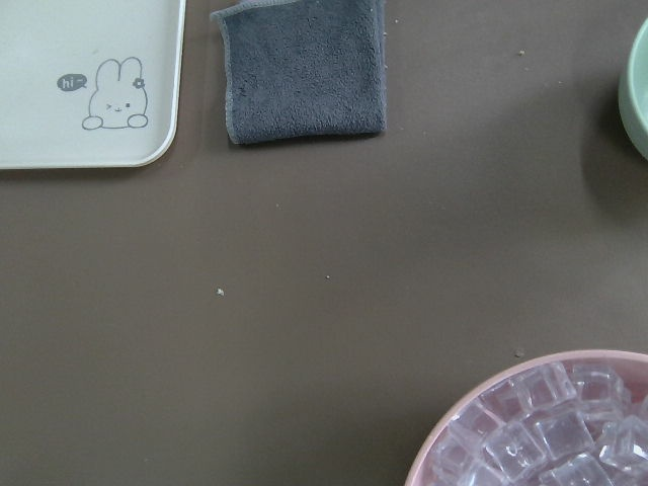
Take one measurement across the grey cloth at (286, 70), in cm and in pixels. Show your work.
Real size ≈ 12.5 cm
Opposite edges: (226, 72), (384, 69)
Size in the image = √((384 - 226)² + (72 - 69)²) = 158 px
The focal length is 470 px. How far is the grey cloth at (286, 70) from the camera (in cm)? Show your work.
Distance = focal length · real size / size in the image = 470 · 12.5 / 158 = 37.2 cm
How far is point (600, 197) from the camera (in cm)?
32.6
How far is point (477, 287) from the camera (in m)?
0.330
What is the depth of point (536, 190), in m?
0.333
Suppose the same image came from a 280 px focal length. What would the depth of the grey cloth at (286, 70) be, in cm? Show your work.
Distance = focal length · real size / size in the image = 280 · 12.5 / 158 = 22.2 cm
